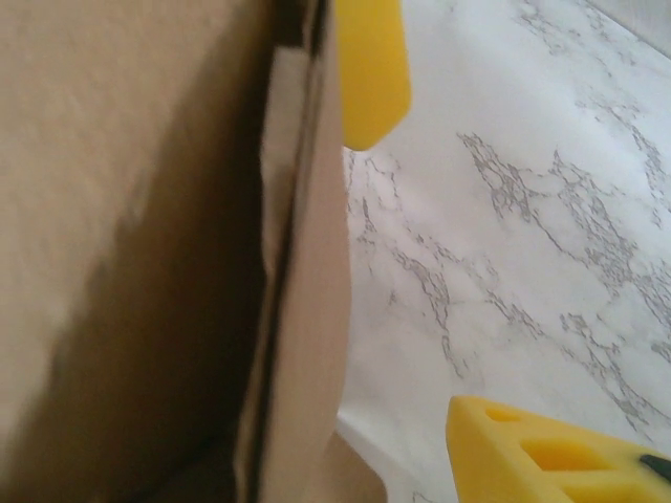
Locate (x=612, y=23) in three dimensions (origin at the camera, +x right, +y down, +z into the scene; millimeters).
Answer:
(202, -169, 298)

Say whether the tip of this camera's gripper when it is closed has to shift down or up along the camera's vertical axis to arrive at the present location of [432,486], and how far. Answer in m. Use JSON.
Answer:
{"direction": "down", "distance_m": 0.055}

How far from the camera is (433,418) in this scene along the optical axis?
172 millimetres

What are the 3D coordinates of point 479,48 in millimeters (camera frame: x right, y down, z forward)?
(99, -142, 281)

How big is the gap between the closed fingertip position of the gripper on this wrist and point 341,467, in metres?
0.080

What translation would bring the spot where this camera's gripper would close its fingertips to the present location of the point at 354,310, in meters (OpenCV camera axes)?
(0.009, -0.010, 0.099)

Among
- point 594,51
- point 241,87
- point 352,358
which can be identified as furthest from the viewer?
point 594,51

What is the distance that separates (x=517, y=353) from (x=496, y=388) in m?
0.019

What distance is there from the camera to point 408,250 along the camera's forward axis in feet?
0.684

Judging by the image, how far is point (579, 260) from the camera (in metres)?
0.208

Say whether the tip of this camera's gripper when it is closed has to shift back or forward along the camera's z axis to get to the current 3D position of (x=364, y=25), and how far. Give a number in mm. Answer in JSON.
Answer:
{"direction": "back", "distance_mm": 32}

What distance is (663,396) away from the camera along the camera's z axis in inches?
7.02

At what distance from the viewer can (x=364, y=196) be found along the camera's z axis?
0.732 ft

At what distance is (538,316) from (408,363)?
2.64 inches

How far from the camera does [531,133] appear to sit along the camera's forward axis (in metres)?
0.247

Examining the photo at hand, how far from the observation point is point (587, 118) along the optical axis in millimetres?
253

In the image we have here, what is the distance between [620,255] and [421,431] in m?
0.138

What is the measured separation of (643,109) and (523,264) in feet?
0.487

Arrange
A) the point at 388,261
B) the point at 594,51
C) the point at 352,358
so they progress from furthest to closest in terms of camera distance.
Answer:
the point at 594,51 → the point at 388,261 → the point at 352,358

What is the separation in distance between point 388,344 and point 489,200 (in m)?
0.099

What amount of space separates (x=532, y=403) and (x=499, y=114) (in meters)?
0.170

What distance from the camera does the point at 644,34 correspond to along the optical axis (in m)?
0.301

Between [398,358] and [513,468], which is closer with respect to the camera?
[513,468]

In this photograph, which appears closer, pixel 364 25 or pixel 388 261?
pixel 364 25

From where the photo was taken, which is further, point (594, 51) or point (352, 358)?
point (594, 51)

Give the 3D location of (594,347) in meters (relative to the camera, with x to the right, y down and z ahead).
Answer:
(0.119, 0.042, 0.188)

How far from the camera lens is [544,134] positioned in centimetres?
24.7
